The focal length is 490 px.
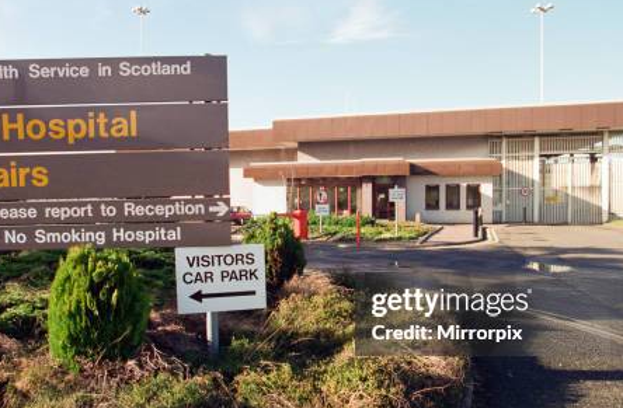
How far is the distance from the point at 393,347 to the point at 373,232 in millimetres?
17824

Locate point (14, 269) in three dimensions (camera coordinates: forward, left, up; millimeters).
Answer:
(7195, 4507, -999)

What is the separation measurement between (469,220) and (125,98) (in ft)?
97.1

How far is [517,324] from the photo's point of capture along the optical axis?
25.2 ft

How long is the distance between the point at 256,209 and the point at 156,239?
94.8 feet

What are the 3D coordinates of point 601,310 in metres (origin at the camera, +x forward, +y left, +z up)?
(8.80, -4.95, -1.84)

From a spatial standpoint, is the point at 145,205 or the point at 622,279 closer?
the point at 145,205

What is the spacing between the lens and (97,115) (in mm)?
5183

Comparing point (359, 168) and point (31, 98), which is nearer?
point (31, 98)

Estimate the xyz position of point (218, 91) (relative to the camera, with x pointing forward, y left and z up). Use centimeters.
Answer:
(523, 99, 119)

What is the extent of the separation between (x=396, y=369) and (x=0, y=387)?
366 centimetres

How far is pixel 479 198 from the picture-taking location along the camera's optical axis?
31763 millimetres

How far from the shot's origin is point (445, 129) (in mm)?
32343

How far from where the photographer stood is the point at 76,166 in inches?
205

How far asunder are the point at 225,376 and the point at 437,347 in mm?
2432

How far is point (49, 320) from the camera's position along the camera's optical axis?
4541mm

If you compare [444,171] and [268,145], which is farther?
[268,145]

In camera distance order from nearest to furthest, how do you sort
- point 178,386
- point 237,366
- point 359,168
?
1. point 178,386
2. point 237,366
3. point 359,168

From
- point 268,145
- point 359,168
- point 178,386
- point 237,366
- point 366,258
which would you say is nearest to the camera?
point 178,386

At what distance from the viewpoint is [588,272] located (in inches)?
508

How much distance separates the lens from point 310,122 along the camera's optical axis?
33.8 metres

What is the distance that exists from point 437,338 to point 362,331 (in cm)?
86

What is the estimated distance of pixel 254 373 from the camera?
4547 millimetres
